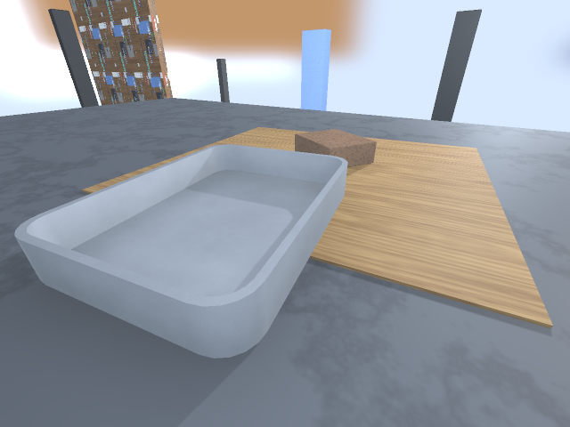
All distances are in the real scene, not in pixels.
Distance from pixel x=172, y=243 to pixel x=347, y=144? Around 0.250 meters.
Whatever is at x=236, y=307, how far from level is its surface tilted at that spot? Around 90 deg.
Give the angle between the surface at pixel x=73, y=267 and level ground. Around 90 deg.
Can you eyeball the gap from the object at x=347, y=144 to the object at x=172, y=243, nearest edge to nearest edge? Around 0.043 meters.
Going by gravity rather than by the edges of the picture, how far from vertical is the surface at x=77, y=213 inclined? Around 0 deg.
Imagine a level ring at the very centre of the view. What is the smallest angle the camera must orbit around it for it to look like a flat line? Around 29 deg.
